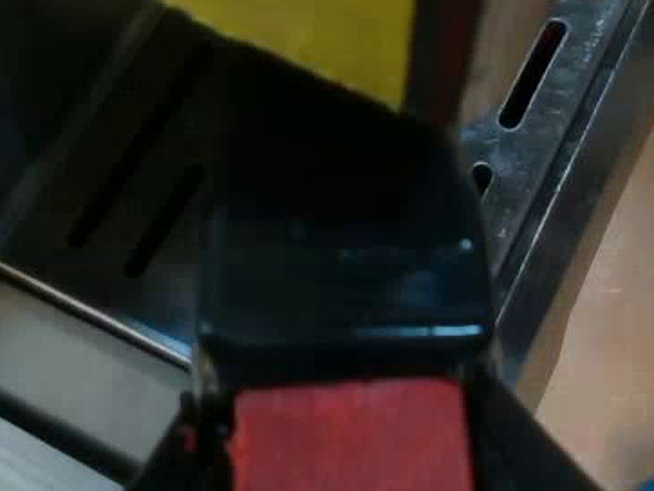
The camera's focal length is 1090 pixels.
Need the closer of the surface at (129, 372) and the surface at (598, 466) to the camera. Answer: The surface at (129, 372)
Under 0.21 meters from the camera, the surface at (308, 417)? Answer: Yes
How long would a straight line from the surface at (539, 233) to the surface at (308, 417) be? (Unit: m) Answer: 0.188 meters
